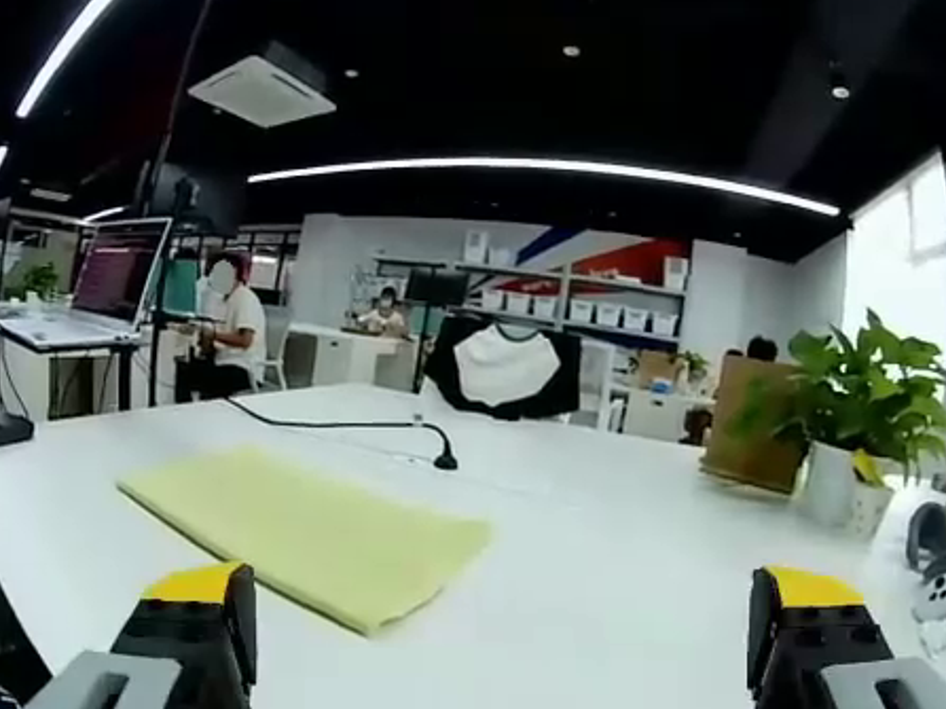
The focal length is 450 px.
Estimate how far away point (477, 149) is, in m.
4.08
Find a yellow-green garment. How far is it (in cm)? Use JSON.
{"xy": [360, 557], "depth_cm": 35.8}
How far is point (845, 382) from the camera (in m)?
0.56
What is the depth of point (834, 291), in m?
3.53
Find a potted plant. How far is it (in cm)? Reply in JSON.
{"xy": [862, 394], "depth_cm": 52.5}
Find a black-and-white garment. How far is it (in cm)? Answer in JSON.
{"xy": [492, 371], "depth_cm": 133.0}
